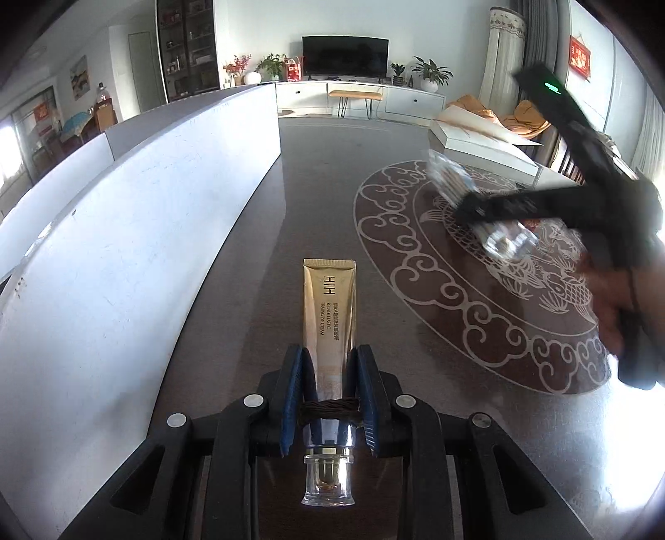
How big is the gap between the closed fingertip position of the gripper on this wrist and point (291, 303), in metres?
0.041

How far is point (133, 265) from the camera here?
0.093 m

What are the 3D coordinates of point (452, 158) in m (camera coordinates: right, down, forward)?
(0.195, -0.200, 0.324)

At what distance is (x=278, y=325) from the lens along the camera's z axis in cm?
14.5

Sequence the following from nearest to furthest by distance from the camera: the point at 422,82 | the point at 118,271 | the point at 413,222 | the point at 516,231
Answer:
the point at 118,271, the point at 516,231, the point at 413,222, the point at 422,82

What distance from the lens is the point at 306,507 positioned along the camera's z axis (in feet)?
0.274

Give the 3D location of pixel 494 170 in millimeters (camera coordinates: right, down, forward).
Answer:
(275, -192, 318)

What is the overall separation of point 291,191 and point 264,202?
0.030m

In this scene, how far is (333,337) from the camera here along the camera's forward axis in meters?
0.108

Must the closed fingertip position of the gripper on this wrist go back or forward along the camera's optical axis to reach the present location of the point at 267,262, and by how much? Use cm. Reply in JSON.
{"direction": "forward", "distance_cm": 4.6}

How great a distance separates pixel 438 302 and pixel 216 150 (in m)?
0.184

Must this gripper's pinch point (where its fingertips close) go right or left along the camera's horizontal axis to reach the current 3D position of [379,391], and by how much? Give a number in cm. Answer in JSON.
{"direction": "right", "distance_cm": 1.8}

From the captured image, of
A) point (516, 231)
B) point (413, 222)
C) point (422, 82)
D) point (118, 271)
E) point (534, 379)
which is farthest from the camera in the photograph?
point (422, 82)

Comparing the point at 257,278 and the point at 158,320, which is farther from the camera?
the point at 257,278

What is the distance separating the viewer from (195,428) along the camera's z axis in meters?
0.065

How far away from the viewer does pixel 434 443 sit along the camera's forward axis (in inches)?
2.17

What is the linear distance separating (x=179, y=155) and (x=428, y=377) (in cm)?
18.3

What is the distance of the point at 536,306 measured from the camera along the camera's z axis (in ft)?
0.496

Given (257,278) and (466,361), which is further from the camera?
(257,278)

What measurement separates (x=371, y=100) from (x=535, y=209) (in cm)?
261.1

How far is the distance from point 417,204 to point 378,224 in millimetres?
58

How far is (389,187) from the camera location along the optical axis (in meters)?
0.247

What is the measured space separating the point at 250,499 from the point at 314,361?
0.221ft

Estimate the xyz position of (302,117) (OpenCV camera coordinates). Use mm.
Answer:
(-49, -360, 453)

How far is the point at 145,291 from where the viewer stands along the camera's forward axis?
10.4cm

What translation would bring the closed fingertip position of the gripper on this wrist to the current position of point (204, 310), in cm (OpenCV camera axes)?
(-7.7, -2.0, 2.0)

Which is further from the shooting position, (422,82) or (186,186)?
(422,82)
